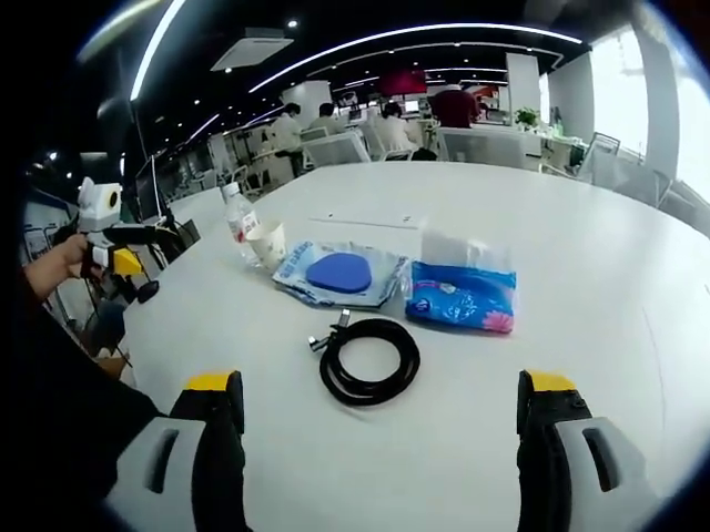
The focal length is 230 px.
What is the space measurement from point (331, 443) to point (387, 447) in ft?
0.181

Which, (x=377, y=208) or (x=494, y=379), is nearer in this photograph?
(x=494, y=379)

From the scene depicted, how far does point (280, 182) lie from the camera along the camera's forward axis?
13.682ft

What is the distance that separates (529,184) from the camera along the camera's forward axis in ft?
2.074

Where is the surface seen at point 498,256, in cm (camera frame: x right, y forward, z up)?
(15.2, 26.1, 1.8)

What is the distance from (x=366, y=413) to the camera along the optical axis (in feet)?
0.671

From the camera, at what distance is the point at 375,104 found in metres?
3.053

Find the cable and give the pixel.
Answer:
[369,360]

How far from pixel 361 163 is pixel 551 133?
3.201m

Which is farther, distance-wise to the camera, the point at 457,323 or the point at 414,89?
the point at 414,89

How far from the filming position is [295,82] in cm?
390.3

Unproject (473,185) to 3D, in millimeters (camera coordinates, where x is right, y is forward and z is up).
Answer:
(303, 647, 264)

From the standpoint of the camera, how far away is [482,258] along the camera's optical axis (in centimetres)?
26.3

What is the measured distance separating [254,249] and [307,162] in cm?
298.3

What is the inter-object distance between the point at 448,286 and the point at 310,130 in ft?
10.508

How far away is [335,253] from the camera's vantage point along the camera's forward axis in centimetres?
40.5

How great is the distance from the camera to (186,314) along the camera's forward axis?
0.368 m

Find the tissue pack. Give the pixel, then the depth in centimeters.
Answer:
(460, 294), 27.2 centimeters

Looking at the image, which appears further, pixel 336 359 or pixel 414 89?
pixel 414 89
